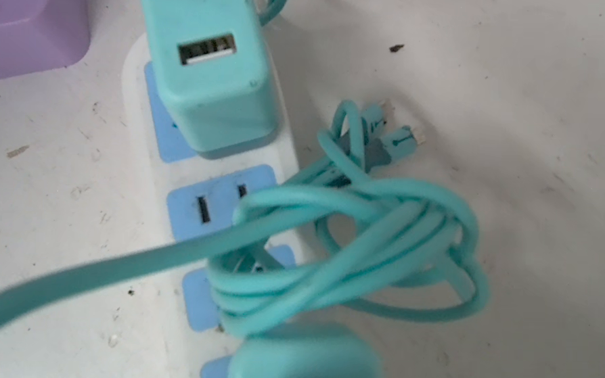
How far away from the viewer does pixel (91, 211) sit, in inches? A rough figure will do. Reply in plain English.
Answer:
Pixel (91, 211) is at a depth of 6 in.
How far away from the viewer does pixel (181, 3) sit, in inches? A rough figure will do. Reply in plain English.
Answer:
Pixel (181, 3) is at a depth of 4 in.
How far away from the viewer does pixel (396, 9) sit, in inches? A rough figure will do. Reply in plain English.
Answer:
Pixel (396, 9) is at a depth of 7 in.
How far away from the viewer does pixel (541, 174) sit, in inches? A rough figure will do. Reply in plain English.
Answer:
Pixel (541, 174) is at a depth of 6 in.
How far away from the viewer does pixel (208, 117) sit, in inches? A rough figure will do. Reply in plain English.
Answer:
Pixel (208, 117) is at a depth of 4 in.
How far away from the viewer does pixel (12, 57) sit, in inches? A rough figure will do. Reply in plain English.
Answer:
Pixel (12, 57) is at a depth of 6 in.
